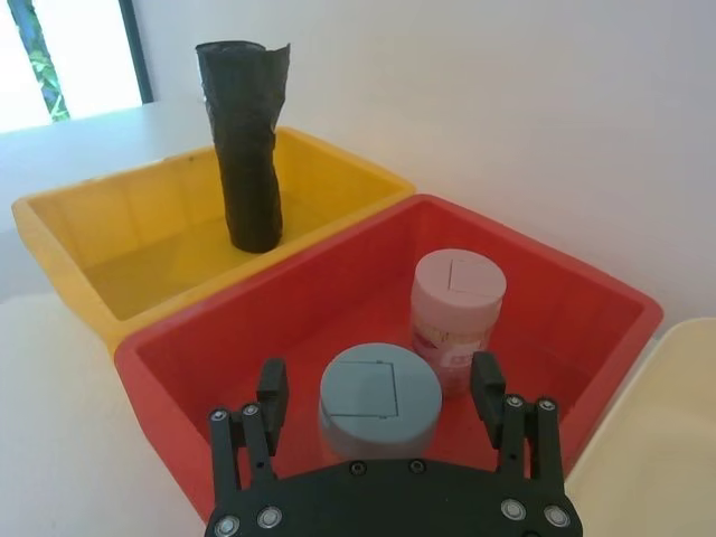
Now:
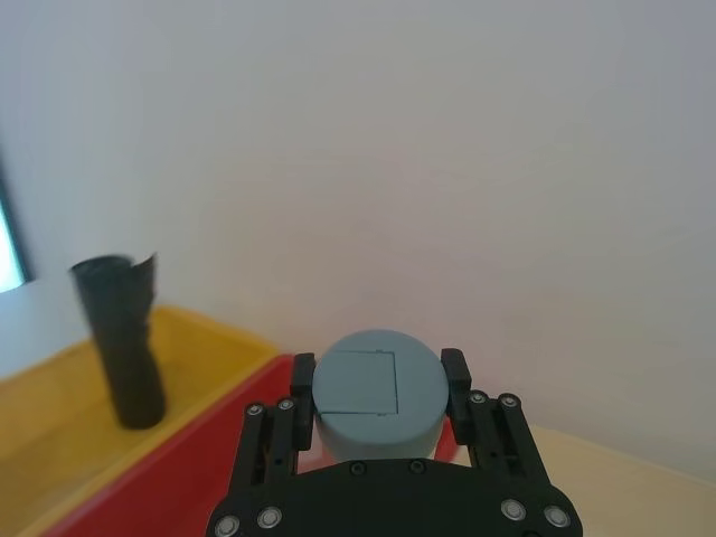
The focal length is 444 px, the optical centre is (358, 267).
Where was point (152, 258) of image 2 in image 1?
[286, 50]
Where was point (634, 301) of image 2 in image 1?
out of view
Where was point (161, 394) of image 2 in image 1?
[277, 219]
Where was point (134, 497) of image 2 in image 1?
[250, 308]
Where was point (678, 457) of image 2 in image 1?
out of view
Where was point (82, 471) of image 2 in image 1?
[195, 279]
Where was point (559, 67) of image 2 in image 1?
out of view
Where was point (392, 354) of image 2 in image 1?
moved
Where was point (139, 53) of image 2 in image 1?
out of view
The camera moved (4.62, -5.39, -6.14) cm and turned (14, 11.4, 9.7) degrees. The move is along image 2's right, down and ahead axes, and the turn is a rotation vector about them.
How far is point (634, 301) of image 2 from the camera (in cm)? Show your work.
In image 1: out of view, so can't triangulate
Depth ~ 30.8 cm
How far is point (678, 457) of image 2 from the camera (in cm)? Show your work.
In image 1: out of view, so can't triangulate
Depth ~ 32.9 cm
